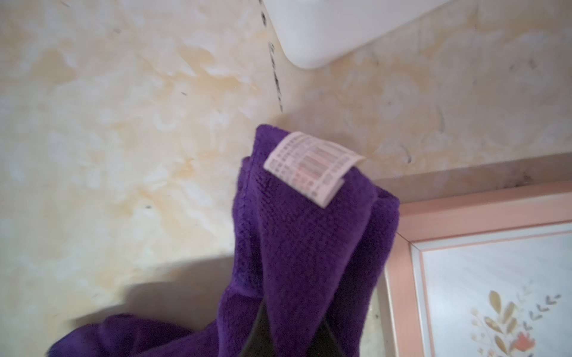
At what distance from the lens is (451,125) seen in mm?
130

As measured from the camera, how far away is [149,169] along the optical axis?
0.15 meters

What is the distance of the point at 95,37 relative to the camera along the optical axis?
0.15 meters

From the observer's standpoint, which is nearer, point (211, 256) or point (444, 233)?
point (444, 233)

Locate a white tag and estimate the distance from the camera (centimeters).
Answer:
(312,167), 7.2 centimeters

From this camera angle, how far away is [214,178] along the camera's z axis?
0.14 meters

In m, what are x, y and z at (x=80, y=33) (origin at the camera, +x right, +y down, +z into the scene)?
(-0.153, -0.099, 0.148)

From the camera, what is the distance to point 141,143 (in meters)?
0.15

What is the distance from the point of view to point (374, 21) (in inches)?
4.98

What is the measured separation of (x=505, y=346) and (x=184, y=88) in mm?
258

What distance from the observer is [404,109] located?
132mm

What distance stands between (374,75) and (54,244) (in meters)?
0.26

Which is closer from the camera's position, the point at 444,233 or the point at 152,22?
the point at 444,233

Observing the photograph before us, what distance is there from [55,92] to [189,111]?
0.11 meters

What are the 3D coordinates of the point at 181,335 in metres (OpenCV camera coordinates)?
(-0.075, 0.104, 0.141)

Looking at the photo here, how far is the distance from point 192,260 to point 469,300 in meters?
0.18

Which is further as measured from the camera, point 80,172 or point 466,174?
point 80,172

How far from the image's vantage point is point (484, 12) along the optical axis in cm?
12.6
